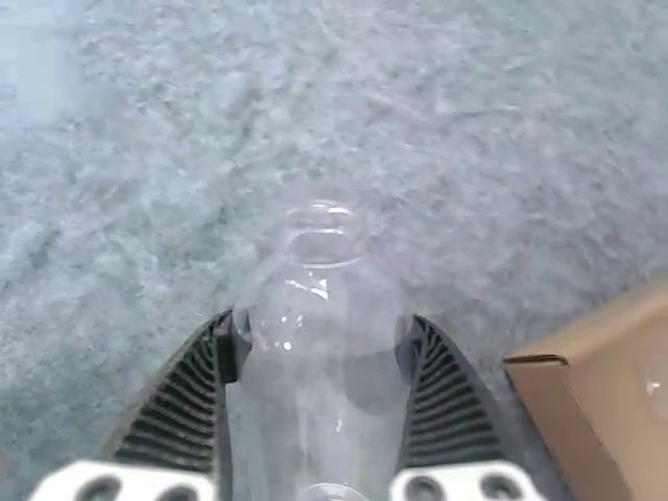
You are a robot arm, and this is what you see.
> what depth is the grey worktop seen at 522,125 at
Round it. Spell it out.
ten inches
> How far back from the lens is pixel 153,453? Round it. Spell it out.
three inches
> Give me the range from the camera to pixel 332,94. Round it. Spell it out.
ten inches
> For this image, determine the depth of pixel 535,184. Round it. Spell it out.
ten inches
